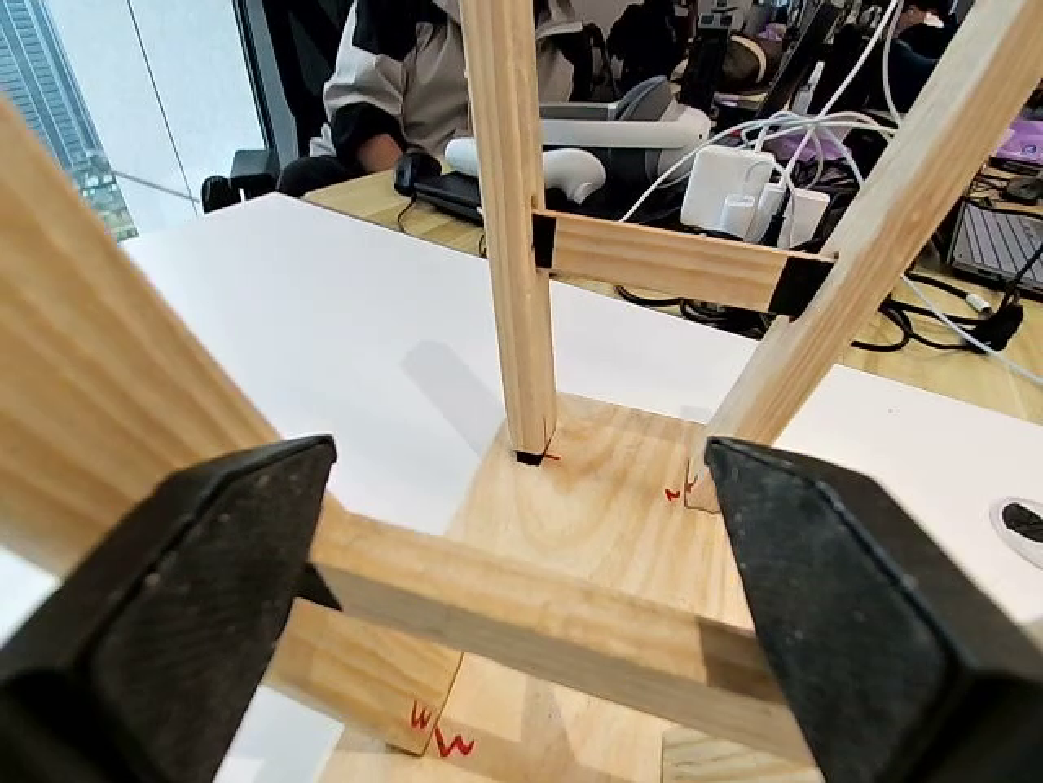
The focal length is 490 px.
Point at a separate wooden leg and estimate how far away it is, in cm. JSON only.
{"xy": [983, 80], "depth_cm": 13.5}
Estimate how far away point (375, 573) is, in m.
0.098
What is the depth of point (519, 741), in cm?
17.4
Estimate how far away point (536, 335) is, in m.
0.243
